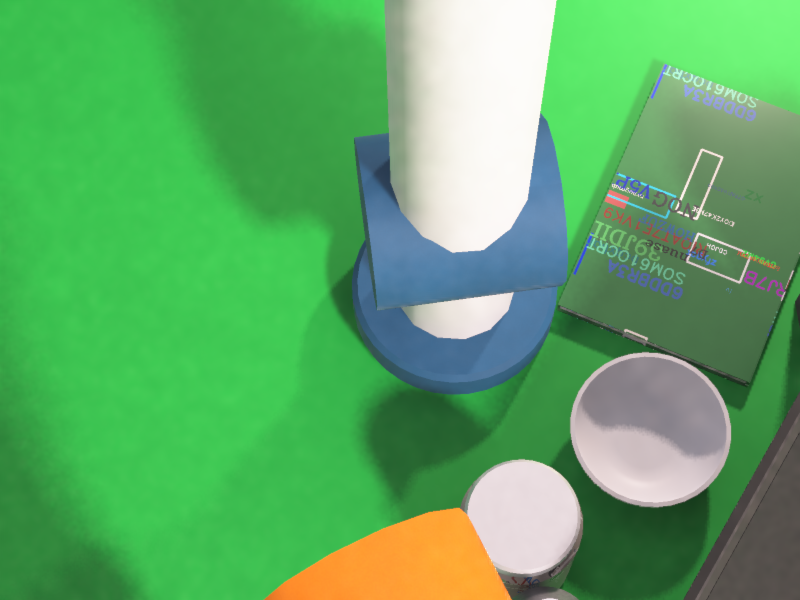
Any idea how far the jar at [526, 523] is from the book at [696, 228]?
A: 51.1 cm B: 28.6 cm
B
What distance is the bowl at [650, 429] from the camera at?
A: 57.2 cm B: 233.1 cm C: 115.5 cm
C
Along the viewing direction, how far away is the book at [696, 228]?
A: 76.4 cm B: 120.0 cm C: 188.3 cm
B
